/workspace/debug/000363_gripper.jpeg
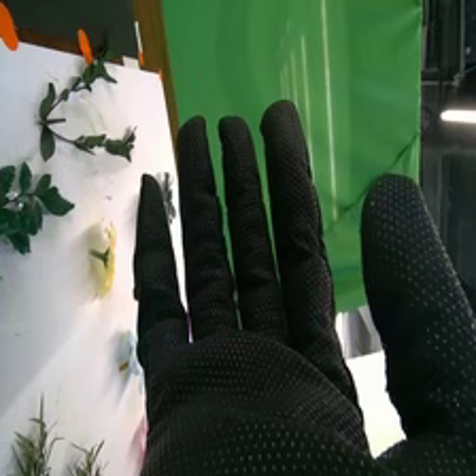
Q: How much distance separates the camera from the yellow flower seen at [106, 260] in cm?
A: 24.2
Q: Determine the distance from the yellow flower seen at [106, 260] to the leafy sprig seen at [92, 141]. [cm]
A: 7.0
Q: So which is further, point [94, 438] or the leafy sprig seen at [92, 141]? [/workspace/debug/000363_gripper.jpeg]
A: leafy sprig seen at [92, 141]
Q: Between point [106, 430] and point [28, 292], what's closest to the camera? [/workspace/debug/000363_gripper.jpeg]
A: point [28, 292]
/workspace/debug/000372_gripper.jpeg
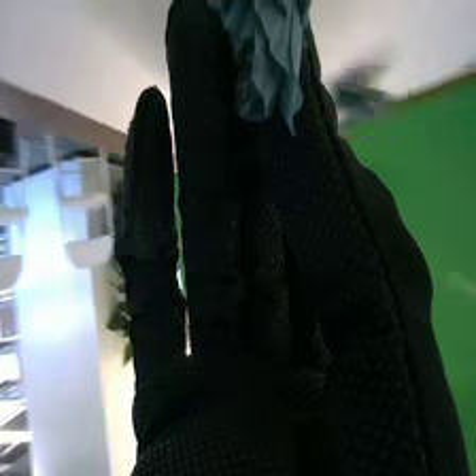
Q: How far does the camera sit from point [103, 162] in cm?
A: 254.1
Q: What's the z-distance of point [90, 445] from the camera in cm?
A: 238.4
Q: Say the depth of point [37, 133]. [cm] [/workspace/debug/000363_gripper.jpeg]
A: 18.8
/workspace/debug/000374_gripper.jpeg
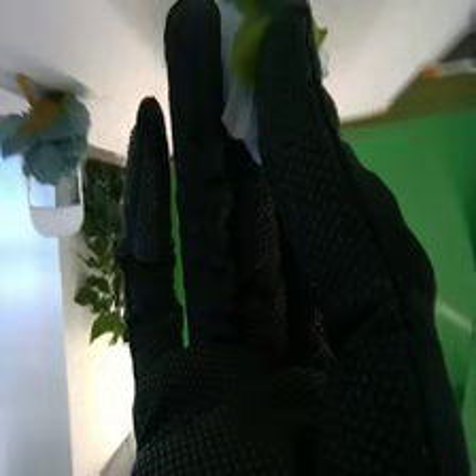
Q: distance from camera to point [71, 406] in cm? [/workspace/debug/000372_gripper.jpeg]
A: 239.9
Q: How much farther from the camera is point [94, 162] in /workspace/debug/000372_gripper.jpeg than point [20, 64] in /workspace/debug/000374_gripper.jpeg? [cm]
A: 234.8
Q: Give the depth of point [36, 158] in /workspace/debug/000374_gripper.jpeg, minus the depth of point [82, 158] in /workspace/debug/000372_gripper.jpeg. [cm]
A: -221.7
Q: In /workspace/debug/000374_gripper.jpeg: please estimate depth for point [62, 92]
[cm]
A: 13.6
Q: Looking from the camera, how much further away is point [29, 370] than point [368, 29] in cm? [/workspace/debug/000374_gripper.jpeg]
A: 216.5
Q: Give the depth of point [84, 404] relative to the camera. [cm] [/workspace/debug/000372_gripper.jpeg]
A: 238.5
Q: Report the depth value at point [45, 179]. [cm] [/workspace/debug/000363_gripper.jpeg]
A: 19.1
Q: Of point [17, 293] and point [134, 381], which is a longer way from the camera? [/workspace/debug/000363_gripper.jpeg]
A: point [134, 381]
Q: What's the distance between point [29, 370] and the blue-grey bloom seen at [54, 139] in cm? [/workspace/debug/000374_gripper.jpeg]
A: 299.7
